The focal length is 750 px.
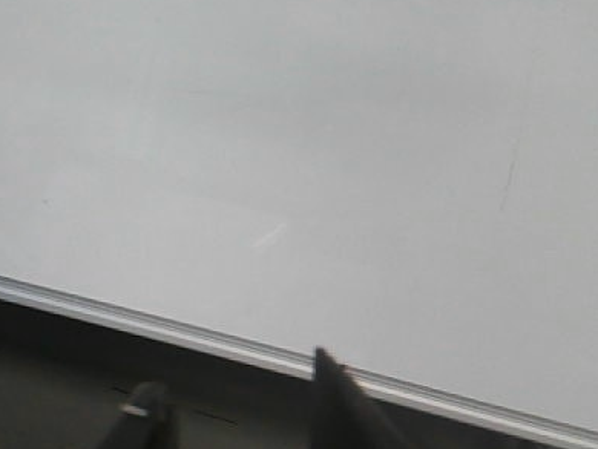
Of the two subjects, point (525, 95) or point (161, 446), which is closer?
point (161, 446)

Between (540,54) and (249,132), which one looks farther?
(249,132)

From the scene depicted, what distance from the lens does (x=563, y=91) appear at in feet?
1.290

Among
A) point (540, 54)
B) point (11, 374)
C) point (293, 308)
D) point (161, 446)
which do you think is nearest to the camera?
point (161, 446)

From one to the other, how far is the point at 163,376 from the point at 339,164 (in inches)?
33.72

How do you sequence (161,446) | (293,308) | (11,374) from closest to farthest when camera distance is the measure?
(161,446), (293,308), (11,374)

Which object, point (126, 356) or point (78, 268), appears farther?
point (126, 356)

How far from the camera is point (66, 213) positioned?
0.467 metres

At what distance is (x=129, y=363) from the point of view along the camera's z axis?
1207mm

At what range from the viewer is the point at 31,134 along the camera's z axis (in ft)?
1.468

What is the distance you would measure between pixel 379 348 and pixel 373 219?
0.088 m

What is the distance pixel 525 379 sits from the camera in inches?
18.36

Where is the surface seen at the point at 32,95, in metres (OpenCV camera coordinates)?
(-0.157, -0.076, 0.437)

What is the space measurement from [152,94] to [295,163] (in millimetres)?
90

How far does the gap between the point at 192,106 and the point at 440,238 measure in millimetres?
159

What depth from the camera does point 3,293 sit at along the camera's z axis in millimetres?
498

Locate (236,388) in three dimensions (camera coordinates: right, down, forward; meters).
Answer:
(-0.099, 0.262, 1.200)

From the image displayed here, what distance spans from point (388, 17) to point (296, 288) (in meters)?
0.170

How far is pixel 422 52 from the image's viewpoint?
1.295ft

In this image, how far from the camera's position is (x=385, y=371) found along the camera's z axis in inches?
18.92

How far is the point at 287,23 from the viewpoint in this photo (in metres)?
0.398

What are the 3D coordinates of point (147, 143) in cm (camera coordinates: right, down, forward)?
(-8.9, -4.8, 43.9)

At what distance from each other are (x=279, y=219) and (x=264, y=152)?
1.68 inches
